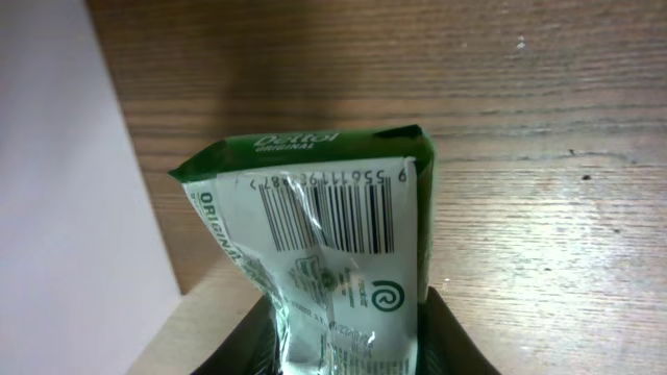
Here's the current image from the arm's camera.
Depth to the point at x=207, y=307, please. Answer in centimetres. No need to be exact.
21cm
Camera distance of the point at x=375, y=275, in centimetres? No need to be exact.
7cm
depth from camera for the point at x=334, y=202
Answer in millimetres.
60mm
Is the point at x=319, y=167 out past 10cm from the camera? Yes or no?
no
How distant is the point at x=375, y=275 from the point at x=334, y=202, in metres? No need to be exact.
0.02m
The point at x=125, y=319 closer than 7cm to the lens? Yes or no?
no
